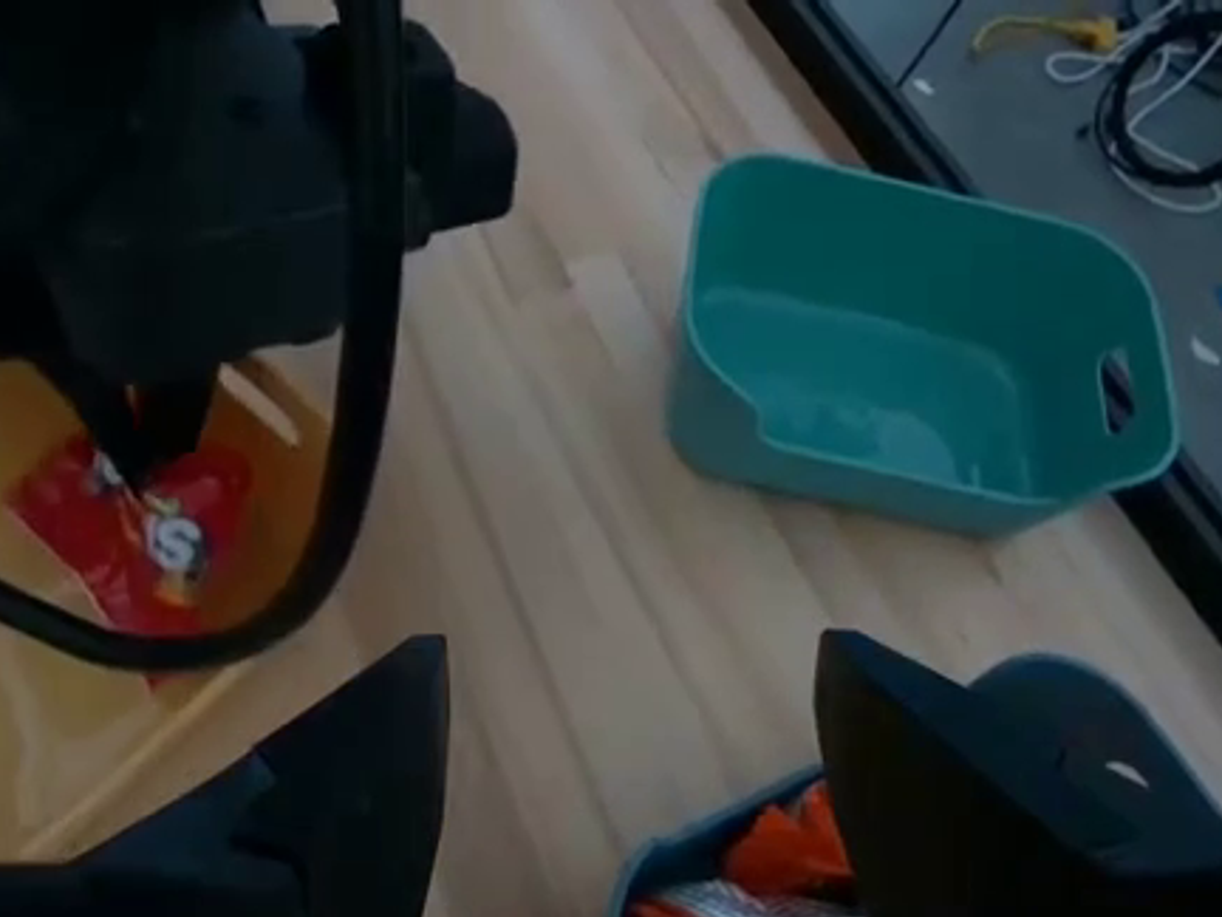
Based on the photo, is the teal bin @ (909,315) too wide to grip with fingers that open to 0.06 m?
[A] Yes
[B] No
[A] Yes
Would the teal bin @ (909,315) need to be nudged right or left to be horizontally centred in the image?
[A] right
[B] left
[B] left
